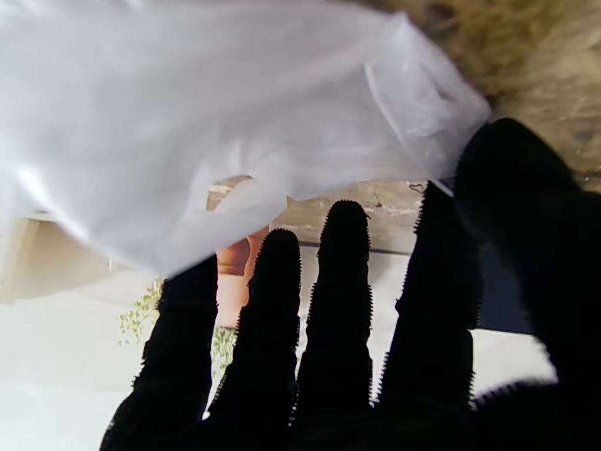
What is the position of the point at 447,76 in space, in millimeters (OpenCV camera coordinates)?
(37, -38, 83)

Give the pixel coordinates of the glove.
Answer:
[188,126]

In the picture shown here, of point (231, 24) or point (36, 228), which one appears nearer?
point (231, 24)

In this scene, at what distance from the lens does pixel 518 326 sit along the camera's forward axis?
0.832 ft

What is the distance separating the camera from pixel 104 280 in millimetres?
618

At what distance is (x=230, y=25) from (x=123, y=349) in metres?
0.643

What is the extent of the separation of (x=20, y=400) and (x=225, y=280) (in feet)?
1.264

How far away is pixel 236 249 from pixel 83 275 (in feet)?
0.876

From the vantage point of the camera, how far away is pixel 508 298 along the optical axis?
0.850 ft

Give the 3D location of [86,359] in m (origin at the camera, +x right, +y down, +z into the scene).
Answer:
(-0.356, 0.225, 0.600)

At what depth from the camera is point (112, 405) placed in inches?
23.17

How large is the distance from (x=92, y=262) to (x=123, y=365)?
0.184 meters

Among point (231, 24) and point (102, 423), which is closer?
point (231, 24)

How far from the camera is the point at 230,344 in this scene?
58.9cm

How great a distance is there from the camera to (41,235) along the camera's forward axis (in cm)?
63.9

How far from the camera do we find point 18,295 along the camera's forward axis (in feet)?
2.046

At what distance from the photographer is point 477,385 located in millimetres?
593

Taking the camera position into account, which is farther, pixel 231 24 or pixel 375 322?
pixel 375 322
